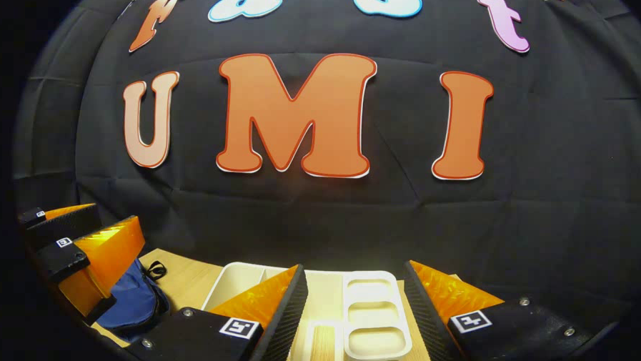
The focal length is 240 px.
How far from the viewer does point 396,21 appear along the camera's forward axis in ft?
1.381

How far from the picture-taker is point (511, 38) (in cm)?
37.1

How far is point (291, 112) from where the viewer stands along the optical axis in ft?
1.597

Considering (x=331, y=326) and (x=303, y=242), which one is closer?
(x=331, y=326)

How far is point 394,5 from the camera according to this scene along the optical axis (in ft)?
1.348

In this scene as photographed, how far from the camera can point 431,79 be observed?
44.2cm

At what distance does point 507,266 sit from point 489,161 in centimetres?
45.3

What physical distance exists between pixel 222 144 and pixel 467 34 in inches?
29.13

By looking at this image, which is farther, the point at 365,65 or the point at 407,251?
the point at 407,251

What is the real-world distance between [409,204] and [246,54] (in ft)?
1.915

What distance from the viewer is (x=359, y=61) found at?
0.447m

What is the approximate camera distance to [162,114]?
1.645 ft

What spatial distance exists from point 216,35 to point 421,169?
68.1 cm

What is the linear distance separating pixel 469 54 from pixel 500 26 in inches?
9.13

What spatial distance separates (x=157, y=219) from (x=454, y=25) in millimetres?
1155

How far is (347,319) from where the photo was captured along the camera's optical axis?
316mm

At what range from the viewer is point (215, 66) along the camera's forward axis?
480mm

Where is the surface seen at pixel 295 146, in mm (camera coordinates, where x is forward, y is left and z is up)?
(506, 57, 85)

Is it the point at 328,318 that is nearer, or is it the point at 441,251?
the point at 328,318

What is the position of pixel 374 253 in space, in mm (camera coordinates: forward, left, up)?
(565, -137, -221)

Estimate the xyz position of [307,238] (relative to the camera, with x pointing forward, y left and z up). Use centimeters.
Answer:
(57.4, 3.5, -17.0)
